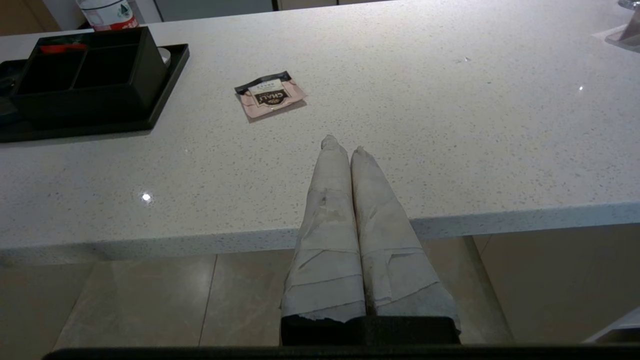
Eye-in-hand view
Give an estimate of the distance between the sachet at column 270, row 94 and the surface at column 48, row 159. 0.312 m
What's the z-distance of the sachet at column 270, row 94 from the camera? 0.488 m
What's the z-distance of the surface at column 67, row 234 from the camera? 0.344 m
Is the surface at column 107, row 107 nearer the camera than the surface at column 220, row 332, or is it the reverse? the surface at column 107, row 107
